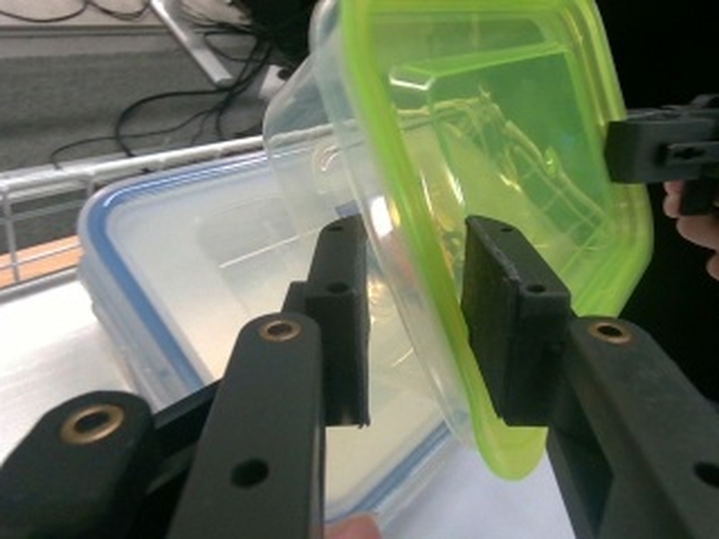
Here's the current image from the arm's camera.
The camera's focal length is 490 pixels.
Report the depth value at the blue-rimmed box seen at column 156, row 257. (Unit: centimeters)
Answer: about 14.8 centimeters
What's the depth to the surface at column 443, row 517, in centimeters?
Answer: about 41.4 centimeters
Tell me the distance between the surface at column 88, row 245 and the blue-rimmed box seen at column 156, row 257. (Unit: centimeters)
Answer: about 1.8 centimeters
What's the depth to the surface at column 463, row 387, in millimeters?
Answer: about 111 millimeters
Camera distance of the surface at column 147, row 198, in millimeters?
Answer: about 157 millimeters
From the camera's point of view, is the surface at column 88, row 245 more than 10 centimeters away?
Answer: yep
